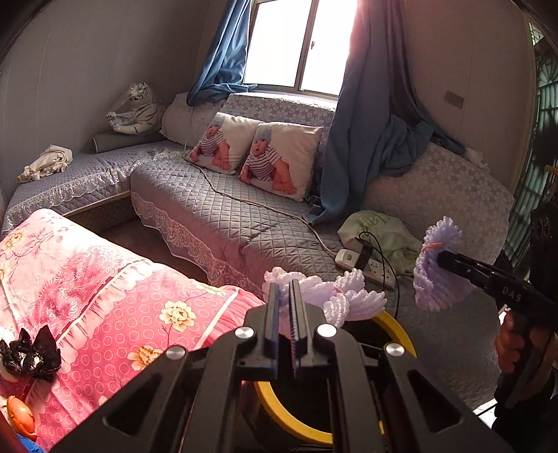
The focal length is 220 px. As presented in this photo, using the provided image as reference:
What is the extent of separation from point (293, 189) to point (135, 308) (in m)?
0.87

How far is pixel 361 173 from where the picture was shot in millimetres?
929

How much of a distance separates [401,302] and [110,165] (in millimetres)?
1649

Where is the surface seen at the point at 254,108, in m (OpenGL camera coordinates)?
(-0.161, 0.776, -1.304)

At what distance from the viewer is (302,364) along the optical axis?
64 millimetres

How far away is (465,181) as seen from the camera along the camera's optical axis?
0.74 meters

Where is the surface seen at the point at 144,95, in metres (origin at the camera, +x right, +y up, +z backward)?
(-1.212, 1.188, -1.454)

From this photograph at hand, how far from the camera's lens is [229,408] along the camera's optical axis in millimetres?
43

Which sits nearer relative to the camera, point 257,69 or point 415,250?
point 415,250

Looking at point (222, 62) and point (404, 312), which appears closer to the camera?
point (404, 312)

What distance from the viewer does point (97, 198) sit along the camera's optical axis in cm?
97.5

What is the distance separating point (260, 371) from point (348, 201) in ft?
3.02

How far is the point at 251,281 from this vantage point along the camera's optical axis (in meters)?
0.68

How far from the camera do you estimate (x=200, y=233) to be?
0.75 metres

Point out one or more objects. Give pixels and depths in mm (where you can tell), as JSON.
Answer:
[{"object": "foam net", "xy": [319, 292]}, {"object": "pink quilt", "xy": [113, 289], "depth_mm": 257}, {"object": "bin", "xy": [398, 330], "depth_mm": 321}]

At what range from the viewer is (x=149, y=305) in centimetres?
25.5

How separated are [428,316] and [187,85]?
9.072ft
